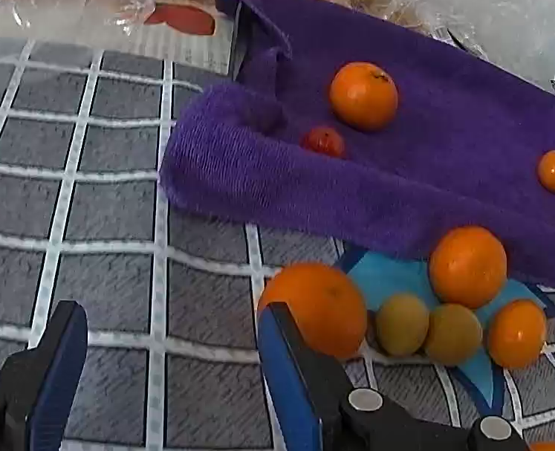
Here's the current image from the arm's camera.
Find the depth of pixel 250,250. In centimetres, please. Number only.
19.6
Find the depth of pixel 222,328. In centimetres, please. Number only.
16.8
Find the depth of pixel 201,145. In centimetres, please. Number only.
18.7
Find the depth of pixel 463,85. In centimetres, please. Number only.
37.1
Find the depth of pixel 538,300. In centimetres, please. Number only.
24.0
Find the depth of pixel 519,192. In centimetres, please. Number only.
29.8
